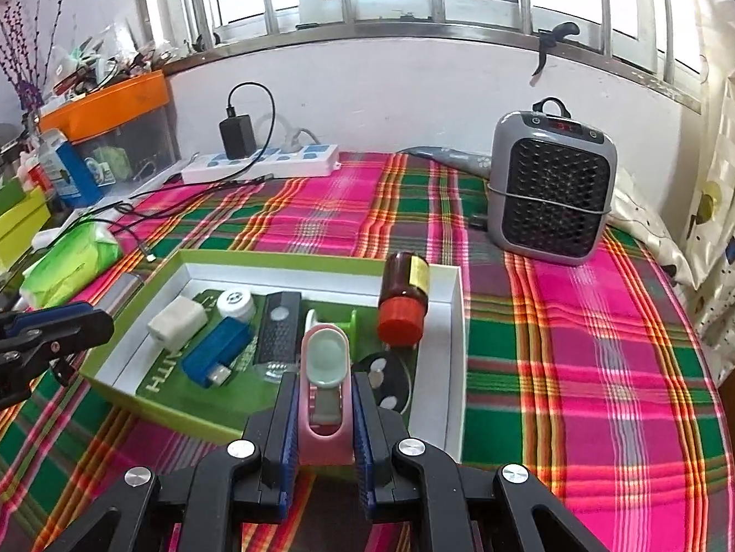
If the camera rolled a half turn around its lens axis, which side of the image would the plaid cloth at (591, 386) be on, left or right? left
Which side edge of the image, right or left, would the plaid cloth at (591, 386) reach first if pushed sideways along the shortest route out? right
